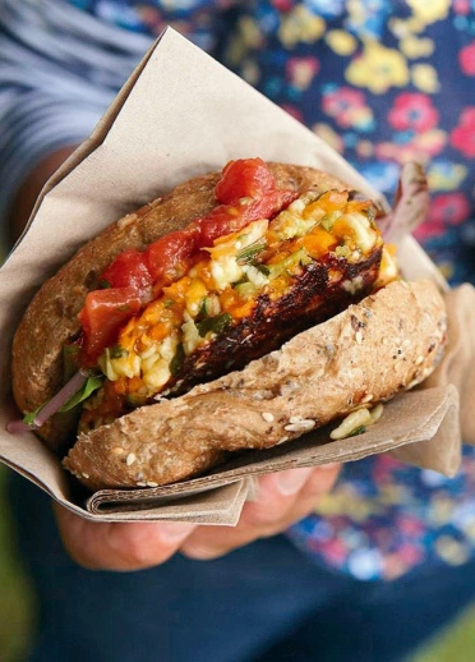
Estimate depth: the burger.
[A] 29 cm
[B] 13 cm
=> A
I want to know how far the seeded bread roll @ <275, 392> is from the camera.
[A] 14 cm
[B] 30 cm
[C] 7 cm
=> B
As seen in the photo, which lies farther from the camera: the spot at pixel <347, 28> or the spot at pixel <144, 348>?
[A] the spot at pixel <347, 28>
[B] the spot at pixel <144, 348>
=> A
From this vantage point, how far off is the burger patty @ <245, 300>?
[A] 18 cm
[B] 29 cm
[C] 11 cm
=> B
What distance separates the spot at pixel <127, 113> from the camera?
[A] 31 cm
[B] 18 cm
=> A
